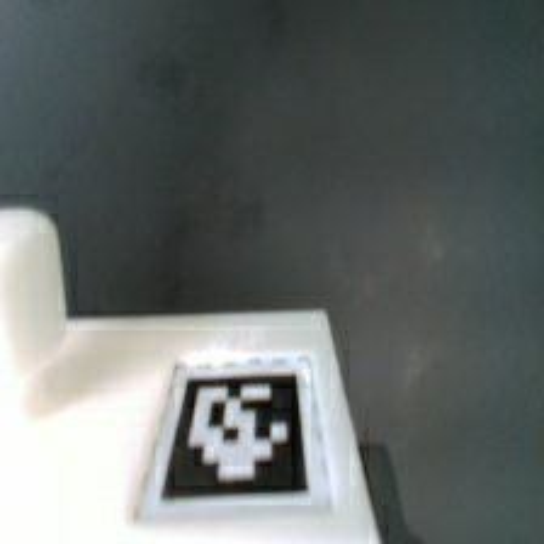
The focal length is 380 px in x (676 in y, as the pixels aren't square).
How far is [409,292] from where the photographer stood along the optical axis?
153 mm

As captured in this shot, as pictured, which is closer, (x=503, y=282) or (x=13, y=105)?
(x=13, y=105)

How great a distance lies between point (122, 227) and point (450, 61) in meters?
0.12

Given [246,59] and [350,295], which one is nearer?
[246,59]

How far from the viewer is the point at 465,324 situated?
0.16 metres

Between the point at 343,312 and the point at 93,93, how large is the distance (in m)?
0.10

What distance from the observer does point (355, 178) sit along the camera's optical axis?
14.2cm

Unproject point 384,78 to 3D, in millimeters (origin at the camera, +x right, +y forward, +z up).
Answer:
(39, 136, 38)

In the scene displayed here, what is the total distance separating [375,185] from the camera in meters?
0.14

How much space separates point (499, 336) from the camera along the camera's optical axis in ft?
0.53

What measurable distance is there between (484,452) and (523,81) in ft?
0.30

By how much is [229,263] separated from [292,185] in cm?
2.8

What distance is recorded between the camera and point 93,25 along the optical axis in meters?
0.12

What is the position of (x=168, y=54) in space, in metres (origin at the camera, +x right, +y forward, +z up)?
(-0.035, 0.127, 0.039)

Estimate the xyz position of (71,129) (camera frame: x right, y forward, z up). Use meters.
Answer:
(-0.068, 0.127, 0.026)

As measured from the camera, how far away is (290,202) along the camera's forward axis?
141 millimetres

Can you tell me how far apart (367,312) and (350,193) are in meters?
0.03

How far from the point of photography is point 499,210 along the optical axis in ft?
0.50

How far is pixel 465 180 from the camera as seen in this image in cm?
14.7
